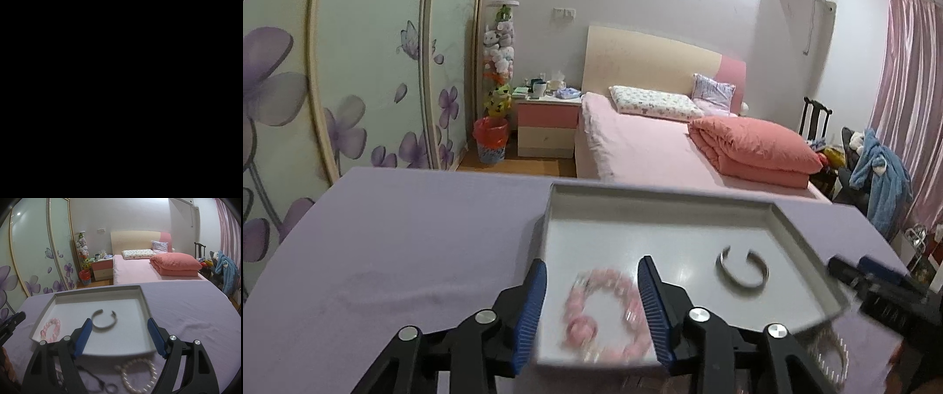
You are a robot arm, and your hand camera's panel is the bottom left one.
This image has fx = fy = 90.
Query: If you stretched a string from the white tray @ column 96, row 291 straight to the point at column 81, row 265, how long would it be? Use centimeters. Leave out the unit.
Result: 202.7
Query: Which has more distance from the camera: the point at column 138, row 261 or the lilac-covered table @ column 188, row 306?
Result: point at column 138, row 261
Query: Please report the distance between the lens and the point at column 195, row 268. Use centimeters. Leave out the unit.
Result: 90.7
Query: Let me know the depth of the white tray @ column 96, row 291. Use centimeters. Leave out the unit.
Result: 29.6
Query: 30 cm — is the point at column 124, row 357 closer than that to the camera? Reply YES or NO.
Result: YES
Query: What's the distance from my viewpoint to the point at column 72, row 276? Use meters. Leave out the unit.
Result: 1.747
